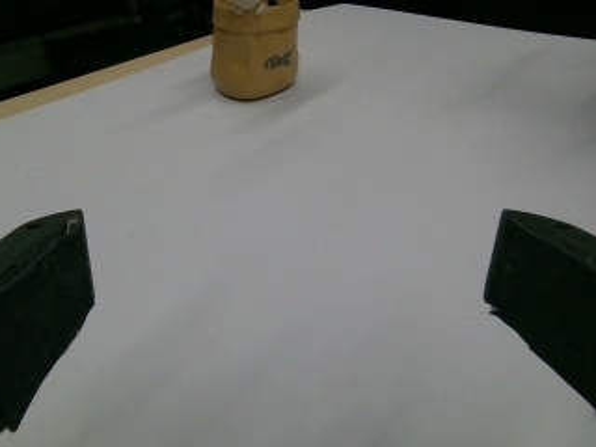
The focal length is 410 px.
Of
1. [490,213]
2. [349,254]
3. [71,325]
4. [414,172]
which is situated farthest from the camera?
[414,172]

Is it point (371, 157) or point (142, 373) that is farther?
point (371, 157)

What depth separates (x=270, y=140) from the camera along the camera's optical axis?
1.041ft

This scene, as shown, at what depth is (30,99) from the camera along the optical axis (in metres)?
0.417

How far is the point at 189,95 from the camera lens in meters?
0.381

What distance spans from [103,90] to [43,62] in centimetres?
134.2

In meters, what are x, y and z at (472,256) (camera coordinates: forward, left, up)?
(0.226, -0.093, -0.018)

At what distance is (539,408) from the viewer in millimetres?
163

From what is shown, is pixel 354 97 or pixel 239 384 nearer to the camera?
pixel 239 384

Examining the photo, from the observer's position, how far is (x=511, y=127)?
1.118 ft

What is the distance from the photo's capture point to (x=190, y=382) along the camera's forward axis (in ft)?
0.532

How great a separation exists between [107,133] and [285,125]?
0.490 ft

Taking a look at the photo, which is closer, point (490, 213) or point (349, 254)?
point (349, 254)

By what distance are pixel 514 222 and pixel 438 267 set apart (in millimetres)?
137

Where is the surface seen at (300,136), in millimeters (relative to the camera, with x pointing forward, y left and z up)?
(323, -1, 69)

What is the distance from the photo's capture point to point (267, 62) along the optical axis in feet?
1.157

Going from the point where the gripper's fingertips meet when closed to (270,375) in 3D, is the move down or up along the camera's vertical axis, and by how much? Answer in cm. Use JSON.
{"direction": "down", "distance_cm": 6.1}

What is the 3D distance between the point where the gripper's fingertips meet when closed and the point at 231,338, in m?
0.089

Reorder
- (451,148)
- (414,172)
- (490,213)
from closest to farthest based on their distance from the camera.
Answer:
(490,213), (414,172), (451,148)

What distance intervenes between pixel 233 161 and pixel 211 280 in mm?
116

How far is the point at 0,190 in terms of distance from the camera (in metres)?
0.258

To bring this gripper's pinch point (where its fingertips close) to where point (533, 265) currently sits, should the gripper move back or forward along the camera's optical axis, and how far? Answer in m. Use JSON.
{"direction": "back", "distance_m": 0.028}

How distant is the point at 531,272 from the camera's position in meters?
0.084

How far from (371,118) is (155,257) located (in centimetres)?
22.1

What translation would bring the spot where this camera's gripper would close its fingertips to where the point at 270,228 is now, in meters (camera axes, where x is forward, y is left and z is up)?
(0.126, 0.016, -0.001)

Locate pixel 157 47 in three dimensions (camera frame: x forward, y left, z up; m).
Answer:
(1.177, 0.423, 0.529)

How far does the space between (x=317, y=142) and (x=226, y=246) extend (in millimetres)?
132
